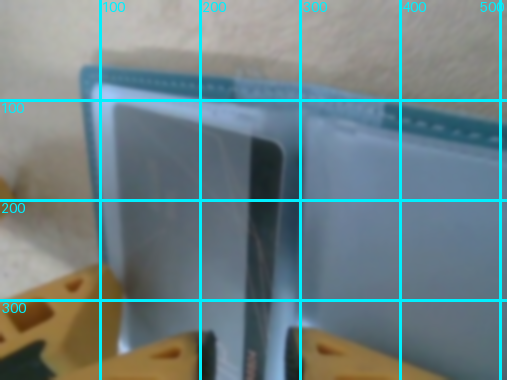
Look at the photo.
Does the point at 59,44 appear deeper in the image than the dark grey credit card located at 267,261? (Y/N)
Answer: Y.
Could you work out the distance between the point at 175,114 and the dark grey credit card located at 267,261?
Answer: 4.2 cm.
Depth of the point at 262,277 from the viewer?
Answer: 10.5 cm.
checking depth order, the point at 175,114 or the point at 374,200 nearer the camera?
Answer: The point at 374,200.
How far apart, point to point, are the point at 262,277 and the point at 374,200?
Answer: 3.5 cm.
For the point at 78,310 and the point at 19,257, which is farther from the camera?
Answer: The point at 19,257.
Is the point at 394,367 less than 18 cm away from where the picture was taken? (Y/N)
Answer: Y.
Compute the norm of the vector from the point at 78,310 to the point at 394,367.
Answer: 8.1 cm.
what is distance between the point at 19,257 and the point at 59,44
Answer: 11.4 cm.
